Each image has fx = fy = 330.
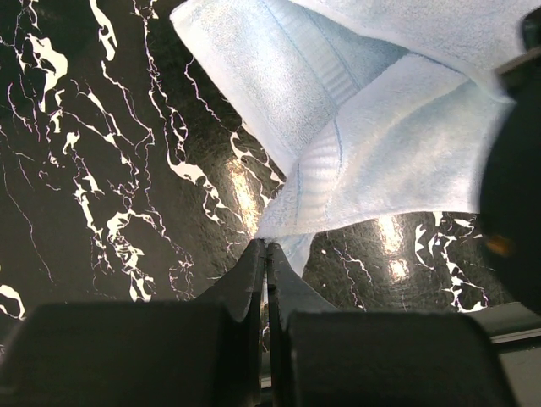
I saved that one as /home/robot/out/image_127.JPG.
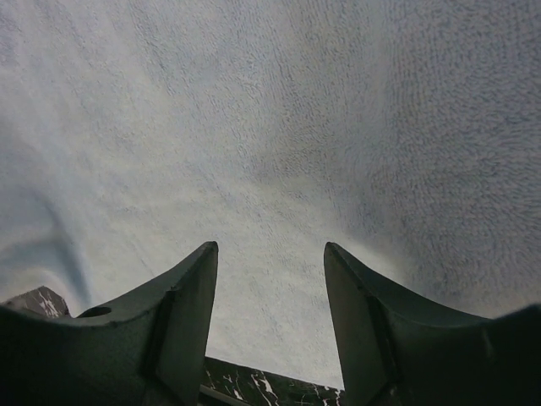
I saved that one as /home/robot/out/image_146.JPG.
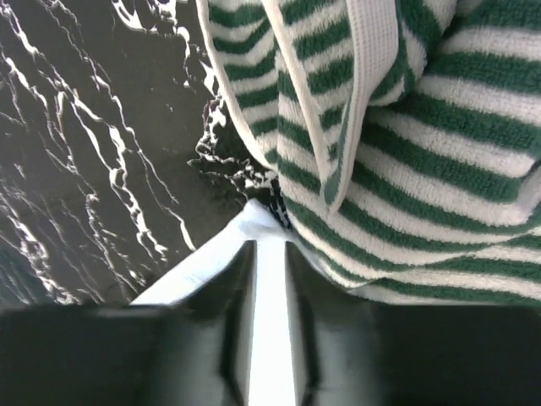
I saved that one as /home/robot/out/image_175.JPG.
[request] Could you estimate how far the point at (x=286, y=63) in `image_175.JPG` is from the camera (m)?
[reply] Approx. 0.145 m
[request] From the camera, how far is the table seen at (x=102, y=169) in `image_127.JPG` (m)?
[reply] Approx. 0.276 m
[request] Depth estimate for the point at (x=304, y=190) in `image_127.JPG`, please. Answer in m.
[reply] Approx. 0.159 m
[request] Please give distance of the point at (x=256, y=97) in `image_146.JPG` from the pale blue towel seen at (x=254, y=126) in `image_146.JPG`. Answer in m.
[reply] Approx. 0.016 m
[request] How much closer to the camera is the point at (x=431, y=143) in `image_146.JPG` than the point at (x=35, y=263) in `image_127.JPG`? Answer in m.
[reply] 0.171 m
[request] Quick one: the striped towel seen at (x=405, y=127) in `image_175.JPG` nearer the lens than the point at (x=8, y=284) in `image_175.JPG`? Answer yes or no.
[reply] Yes
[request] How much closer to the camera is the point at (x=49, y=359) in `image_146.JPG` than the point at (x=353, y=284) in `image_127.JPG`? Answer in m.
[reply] 0.233 m
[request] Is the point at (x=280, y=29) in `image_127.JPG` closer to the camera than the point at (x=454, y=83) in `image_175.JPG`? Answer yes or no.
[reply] No
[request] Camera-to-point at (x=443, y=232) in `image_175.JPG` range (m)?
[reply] Approx. 0.120 m
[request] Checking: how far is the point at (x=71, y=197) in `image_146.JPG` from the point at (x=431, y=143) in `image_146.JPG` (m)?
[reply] Approx. 0.310 m
